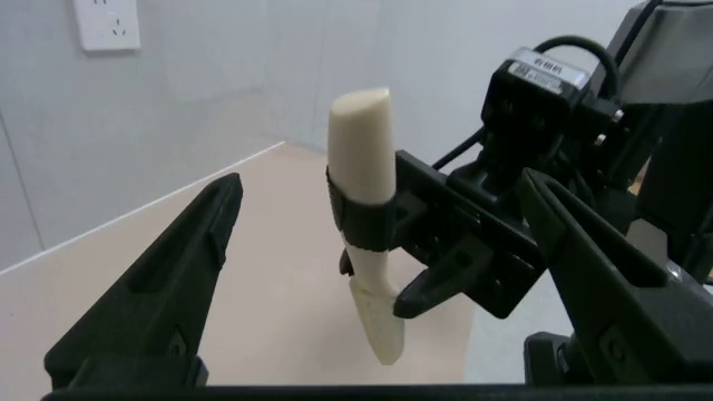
[INFO] pixel 607,301 camera depth (mm): 80
[INFO] real distance pixel 429,191 to pixel 607,301 (mm): 143
[INFO] viewer distance to pixel 408,172 (mm): 225
[INFO] Euclidean distance pixel 576,104 to pixel 534,202 (mm): 101
